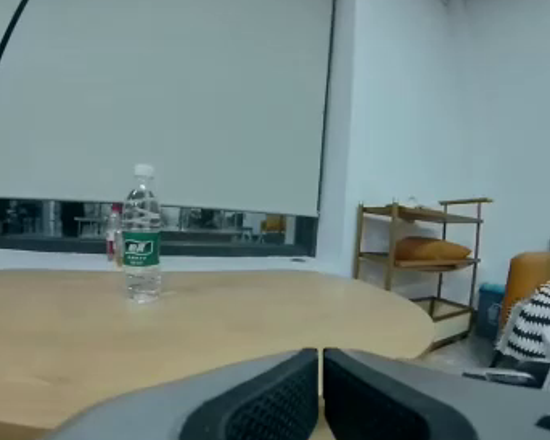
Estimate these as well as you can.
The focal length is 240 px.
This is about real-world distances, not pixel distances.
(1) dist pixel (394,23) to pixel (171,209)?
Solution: It's about 173.3 cm.
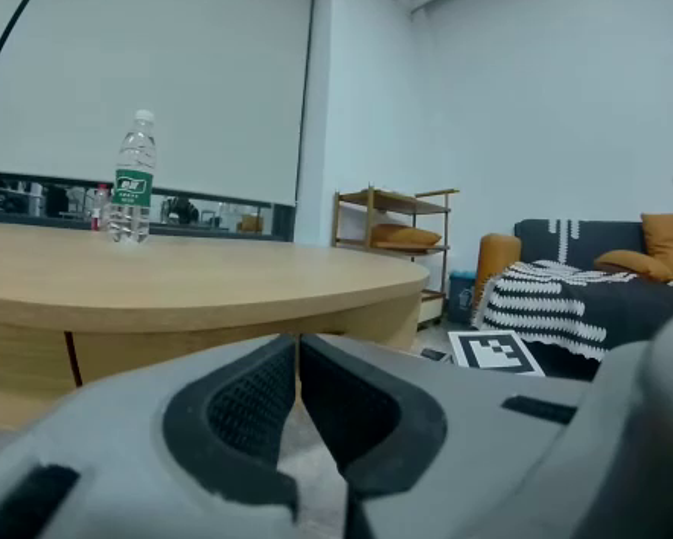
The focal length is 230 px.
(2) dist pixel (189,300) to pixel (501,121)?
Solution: It's about 199.8 cm.
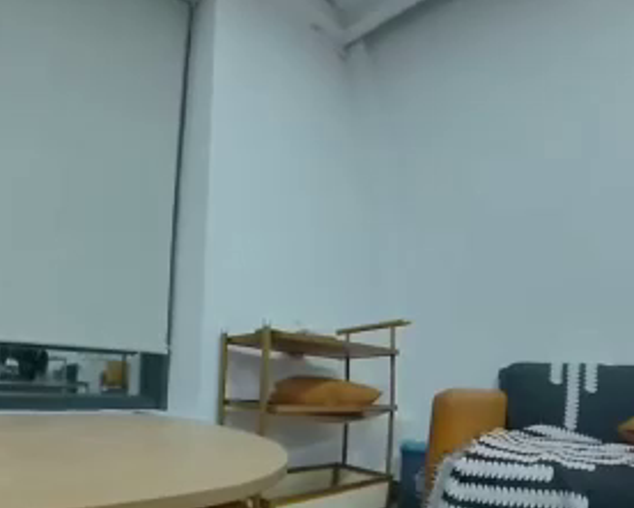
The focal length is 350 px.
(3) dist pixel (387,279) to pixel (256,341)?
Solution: It's about 104.4 cm.
